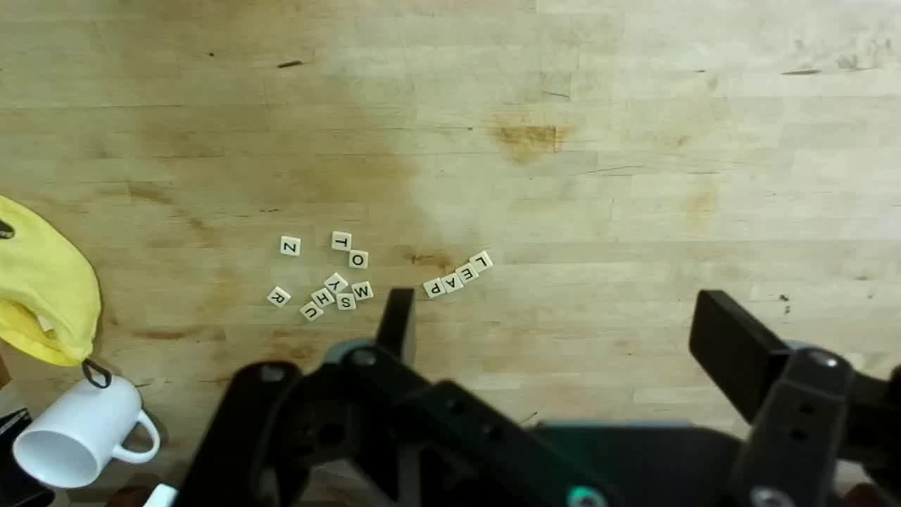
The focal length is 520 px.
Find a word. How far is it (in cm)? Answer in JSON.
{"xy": [448, 284], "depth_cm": 53.6}
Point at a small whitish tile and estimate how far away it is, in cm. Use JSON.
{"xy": [279, 296], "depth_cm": 54.8}
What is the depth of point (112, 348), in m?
0.58
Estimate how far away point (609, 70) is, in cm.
44.5
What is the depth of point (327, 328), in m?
0.57
